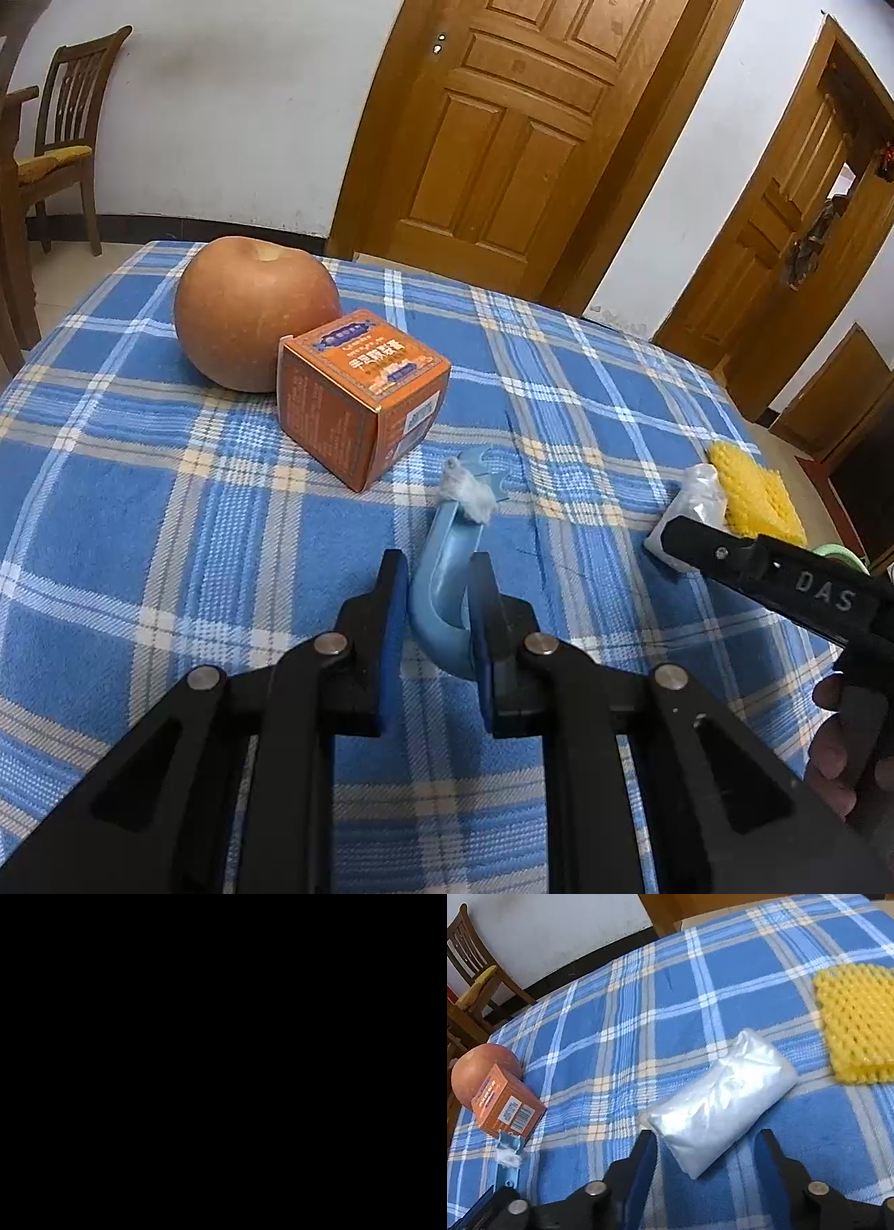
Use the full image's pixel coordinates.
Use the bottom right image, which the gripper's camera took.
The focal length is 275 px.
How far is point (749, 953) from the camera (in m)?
0.21
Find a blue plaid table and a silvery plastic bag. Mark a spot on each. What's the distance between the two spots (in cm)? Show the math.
Blue plaid table: pixel (858, 1158), depth ≈ 10.6 cm
Silvery plastic bag: pixel (720, 1103), depth ≈ 11.8 cm
Difference across the image ≈ 6.9 cm
Depth difference = 11.8 − 10.6 = 1.2 cm
Total distance = √(difference across the image² + depth difference²) = √(6.9² + 1.2²) = 7.0 cm
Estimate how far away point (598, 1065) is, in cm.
19.6
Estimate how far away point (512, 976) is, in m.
1.45
